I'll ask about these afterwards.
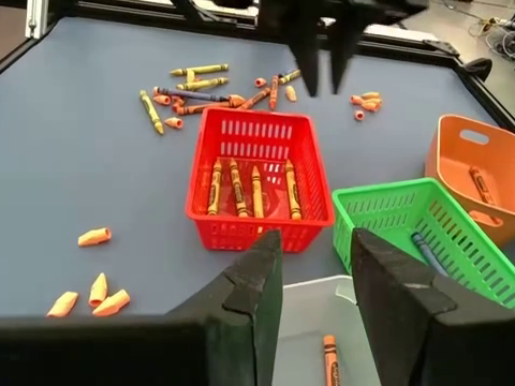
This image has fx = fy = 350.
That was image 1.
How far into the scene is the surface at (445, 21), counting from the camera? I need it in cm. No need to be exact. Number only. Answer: 421
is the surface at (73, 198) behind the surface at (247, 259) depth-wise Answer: yes
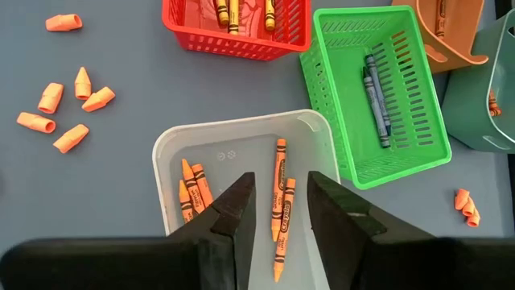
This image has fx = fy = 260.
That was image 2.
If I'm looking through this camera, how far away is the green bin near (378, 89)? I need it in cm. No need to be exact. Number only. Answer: 28
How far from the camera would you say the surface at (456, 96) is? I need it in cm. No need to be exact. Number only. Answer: 30
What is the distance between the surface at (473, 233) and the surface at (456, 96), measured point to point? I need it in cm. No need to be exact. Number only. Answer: 17
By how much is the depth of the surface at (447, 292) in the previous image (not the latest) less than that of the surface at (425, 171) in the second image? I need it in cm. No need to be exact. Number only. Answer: 24
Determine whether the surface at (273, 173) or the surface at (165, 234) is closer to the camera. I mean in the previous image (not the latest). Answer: surface at (165, 234)
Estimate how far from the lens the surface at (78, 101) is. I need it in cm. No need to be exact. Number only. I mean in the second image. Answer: 21
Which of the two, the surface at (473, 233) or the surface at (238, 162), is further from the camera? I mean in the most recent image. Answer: surface at (473, 233)
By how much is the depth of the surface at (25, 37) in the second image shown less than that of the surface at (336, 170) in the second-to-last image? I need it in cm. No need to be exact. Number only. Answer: 20
